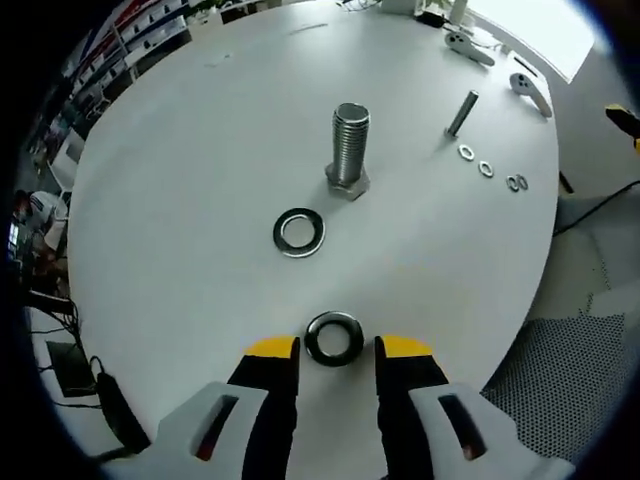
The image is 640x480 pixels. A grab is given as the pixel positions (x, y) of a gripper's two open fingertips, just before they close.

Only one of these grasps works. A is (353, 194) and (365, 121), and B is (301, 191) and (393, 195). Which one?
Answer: A

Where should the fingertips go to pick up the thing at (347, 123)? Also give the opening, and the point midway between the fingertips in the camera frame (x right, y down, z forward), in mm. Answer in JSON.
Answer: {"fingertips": [[307, 149], [388, 154]], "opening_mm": 50, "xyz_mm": [8, -56, 120]}

